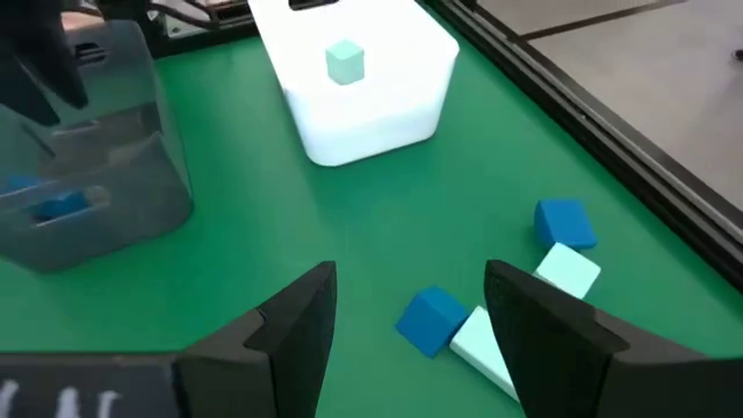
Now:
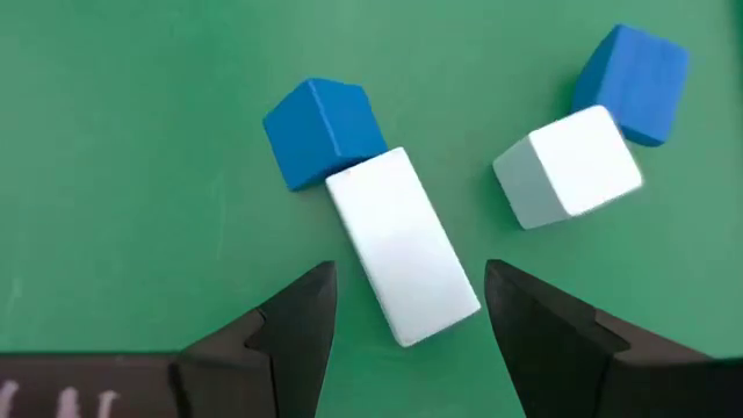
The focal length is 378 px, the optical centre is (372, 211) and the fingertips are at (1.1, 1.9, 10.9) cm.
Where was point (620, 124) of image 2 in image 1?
[571, 246]
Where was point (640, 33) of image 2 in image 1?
[552, 200]
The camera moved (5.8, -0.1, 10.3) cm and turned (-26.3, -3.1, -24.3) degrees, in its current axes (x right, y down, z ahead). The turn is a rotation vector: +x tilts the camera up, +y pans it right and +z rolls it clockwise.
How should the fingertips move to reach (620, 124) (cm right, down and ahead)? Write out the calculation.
Same point in image 1: (571, 246)
Lens distortion: small
Without the rotation = (571, 246) rotated by (26.3, 3.1, 24.3) degrees = (604, 161)
Disparity in y = 161 - 124 = 37 px
Pixels from centre = 161 - 211 = -50 px
Depth = (focal length * move down - pixels from centre * move ahead) / disparity = (378 * (-0.1) - (-50) * 10.3) / 37 = (-37.8 - (-515)) / 37 = 477.2 / 37 = 12.9 cm
Right of the camera = (x - centre x) * depth / focal length = (620 - 372) * 12.9 / 378 = 8.5 cm
Down from the camera = (y - centre y) * depth / focal length = (124 - 211) * 12.9 / 378 = -3.0 cm
Offset = (right, down, depth) - fingertips = (8.5, -3.0, 12.9) - (1.1, 1.9, 10.9) = (7.4, -4.9, 2.0) cm
Is that point where the fingertips would close? no
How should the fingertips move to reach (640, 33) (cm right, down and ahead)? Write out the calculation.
Same point in image 1: (552, 200)
Lens distortion: small
Without the rotation = (552, 200) rotated by (26.3, 3.1, 24.3) degrees = (619, 108)
Disparity in y = 108 - 33 = 75 px
Pixels from centre = 108 - 211 = -103 px
Depth = (focal length * move down - pixels from centre * move ahead) / disparity = (378 * (-0.1) - (-103) * 10.3) / 75 = (-37.8 - (-1060.9)) / 75 = 1023.1 / 75 = 13.6 cm
Right of the camera: about 9.8 cm
Down from the camera: about -6.5 cm
Offset = (right, down, depth) - fingertips = (9.8, -6.5, 13.6) - (1.1, 1.9, 10.9) = (8.7, -8.4, 2.7) cm
Is that point where the fingertips would close? no
